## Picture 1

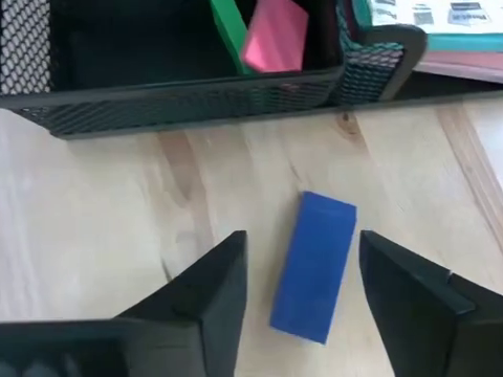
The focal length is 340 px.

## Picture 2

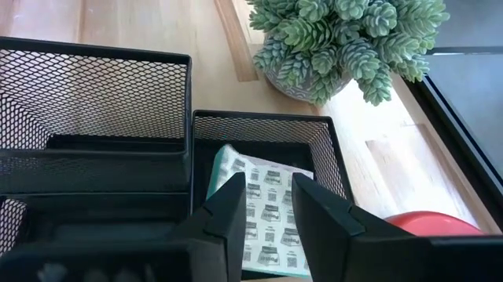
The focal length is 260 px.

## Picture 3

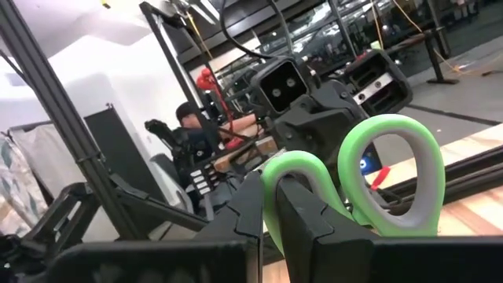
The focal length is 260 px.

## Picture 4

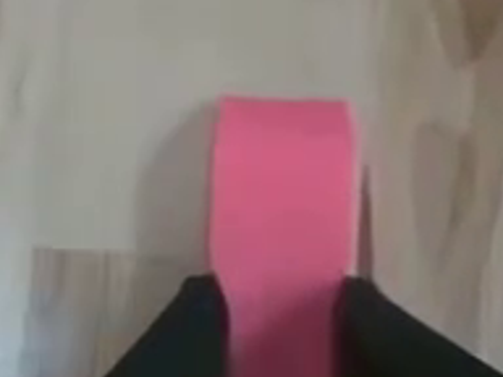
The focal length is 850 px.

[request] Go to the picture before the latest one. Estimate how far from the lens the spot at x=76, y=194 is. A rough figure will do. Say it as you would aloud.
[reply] twenty-six inches
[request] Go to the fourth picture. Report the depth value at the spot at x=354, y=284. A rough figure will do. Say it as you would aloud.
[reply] four inches
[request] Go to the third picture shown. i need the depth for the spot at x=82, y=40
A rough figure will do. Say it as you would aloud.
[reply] one hundred forty inches
